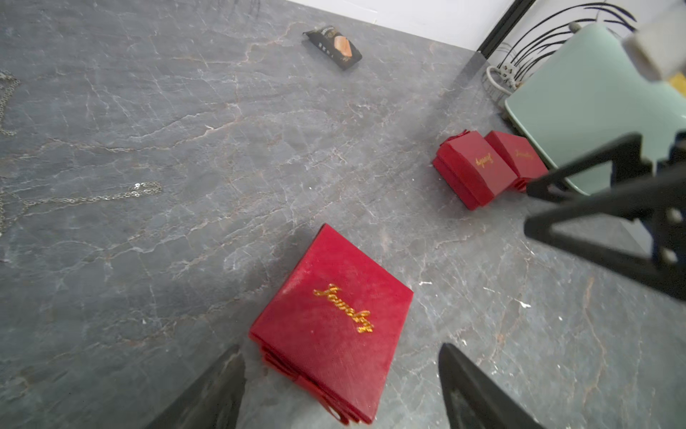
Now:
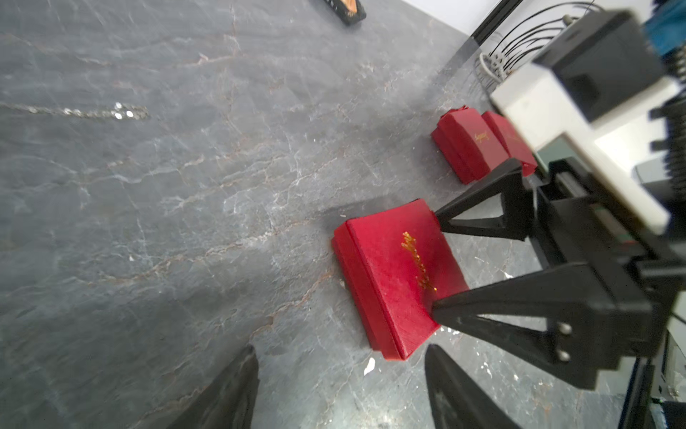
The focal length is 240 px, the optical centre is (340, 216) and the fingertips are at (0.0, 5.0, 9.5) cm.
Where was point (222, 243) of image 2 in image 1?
[222, 299]
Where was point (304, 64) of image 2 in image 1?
[301, 115]
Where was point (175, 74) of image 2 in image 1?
[185, 148]
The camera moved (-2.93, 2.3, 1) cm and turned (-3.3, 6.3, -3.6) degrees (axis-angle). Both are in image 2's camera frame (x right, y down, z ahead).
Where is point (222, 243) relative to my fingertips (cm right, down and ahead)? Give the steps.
In image 1: (222, 299)
Lens distortion: small
With the camera's turn undone = (222, 299) rotated by (3.3, -6.3, 3.6) degrees = (185, 280)
Parallax in x = 185 − 222 = -37 px
Pixels from centre = 185 − 340 = -155 px
Depth = (focal length × move right − pixels from centre × move ahead) / parallax = (240 × (-2.93) − (-155) × 1) / (-37) = (-703.2 − (-155)) / (-37) = -548.2 / (-37) = 14.8 cm
Right of the camera ≈ -7.3 cm
Down from the camera ≈ 1.5 cm
From the fingertips = (right, down, depth) − fingertips = (-7.3, 1.5, 14.8) − (0.0, 5.0, 9.5) = (-7.3, -3.5, 5.3) cm
Between the fingers? no
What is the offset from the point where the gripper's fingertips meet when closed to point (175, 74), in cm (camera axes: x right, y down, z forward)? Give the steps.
In image 1: (185, 148)
Lens distortion: small, but non-square pixels can throw off triangulation
Depth by eye ≈ 17.7 cm
Right of the camera ≈ -12.2 cm
Down from the camera ≈ -9.8 cm
From the fingertips = (right, down, depth) − fingertips = (-12.2, -9.8, 17.7) − (0.0, 5.0, 9.5) = (-12.2, -14.8, 8.2) cm
Between the fingers? no
